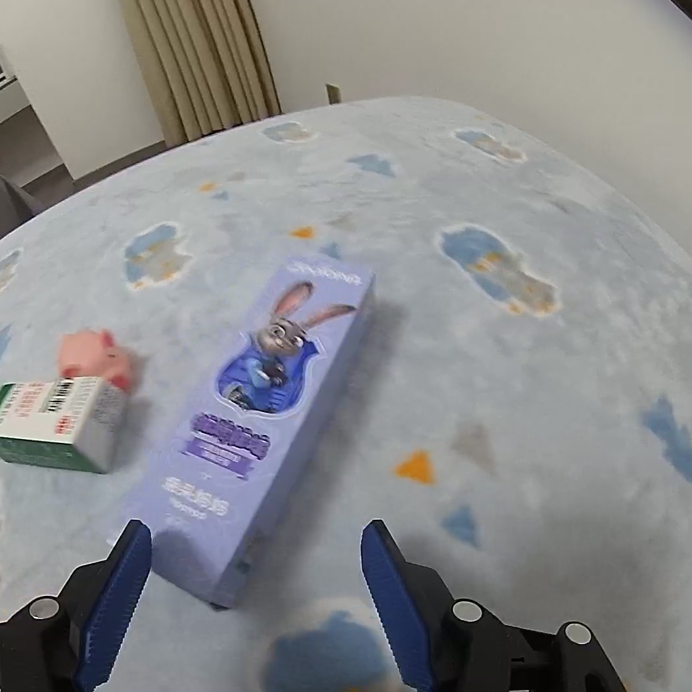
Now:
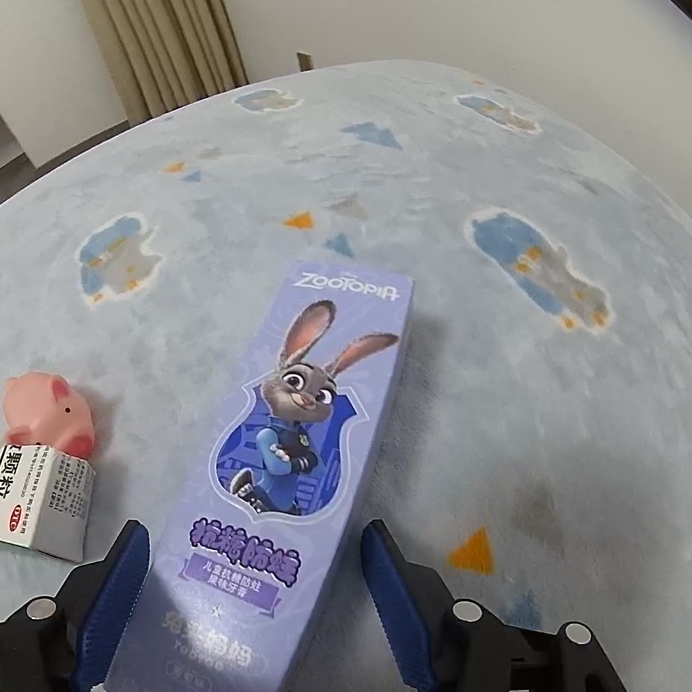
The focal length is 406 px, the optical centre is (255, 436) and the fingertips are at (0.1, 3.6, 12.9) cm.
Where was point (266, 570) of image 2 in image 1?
[244, 448]
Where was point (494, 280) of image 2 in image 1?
[453, 277]
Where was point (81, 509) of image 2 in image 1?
[115, 428]
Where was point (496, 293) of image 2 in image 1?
[453, 286]
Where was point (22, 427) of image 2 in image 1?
[74, 364]
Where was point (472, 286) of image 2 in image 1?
[433, 281]
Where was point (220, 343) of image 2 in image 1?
[232, 318]
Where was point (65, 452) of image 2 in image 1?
[109, 381]
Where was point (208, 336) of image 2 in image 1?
[224, 313]
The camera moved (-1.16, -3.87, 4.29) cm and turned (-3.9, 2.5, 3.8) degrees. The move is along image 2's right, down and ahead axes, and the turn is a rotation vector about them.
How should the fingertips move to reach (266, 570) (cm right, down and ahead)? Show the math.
In image 1: (244, 448)
Lens distortion: small
With the camera's turn undone = (244, 448) rotated by (3.9, -2.5, -3.8) degrees = (226, 422)
Disparity in y = 422 - 570 = -148 px
Pixels from centre = 422 - 436 = -14 px
Depth = (focal length · move down - pixels from centre · move ahead) / disparity = (406 · (-3.87) - (-14) · 4.29) / (-148) = (-1571.22 - (-60.06)) / (-148) = -1511.16 / (-148) = 10.2 cm
Right of the camera = (x - centre x) · depth / focal length = (266 - 255) · 10.2 / 406 = 0.3 cm
Down from the camera = (y - centre y) · depth / focal length = (570 - 436) · 10.2 / 406 = 3.4 cm
From the fingertips = (right, down, depth) - fingertips = (0.3, 3.4, 10.2) - (0.1, 3.6, 12.9) = (0.2, -0.2, -2.7) cm
If I closed now, would that point be between the fingertips? maybe
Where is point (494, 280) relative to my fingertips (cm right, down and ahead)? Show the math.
In image 1: (453, 277)
Lens distortion: too large to triangulate
Depth by eye ≈ 14.9 cm
Right of the camera ≈ 10.7 cm
Down from the camera ≈ -7.0 cm
From the fingertips = (right, down, depth) - fingertips = (10.7, -7.0, 14.9) - (0.1, 3.6, 12.9) = (10.6, -10.6, 2.0) cm
If I closed now, would that point be between the fingertips? no
